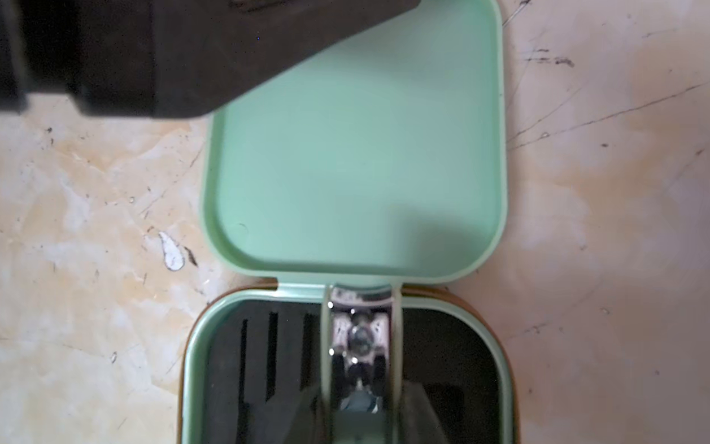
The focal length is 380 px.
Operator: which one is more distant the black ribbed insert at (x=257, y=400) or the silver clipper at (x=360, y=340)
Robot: The black ribbed insert is further.
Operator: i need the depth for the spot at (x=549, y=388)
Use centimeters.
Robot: Close to 13.2 cm.
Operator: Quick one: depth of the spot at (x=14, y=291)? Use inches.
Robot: Looks like 6.7 in.
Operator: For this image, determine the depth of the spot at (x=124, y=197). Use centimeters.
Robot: The camera is 16.4 cm from the spot at (x=124, y=197).
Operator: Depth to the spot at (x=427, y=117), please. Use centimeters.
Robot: 13.8 cm from the camera.
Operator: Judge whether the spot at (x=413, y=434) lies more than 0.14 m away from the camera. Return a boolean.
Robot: false
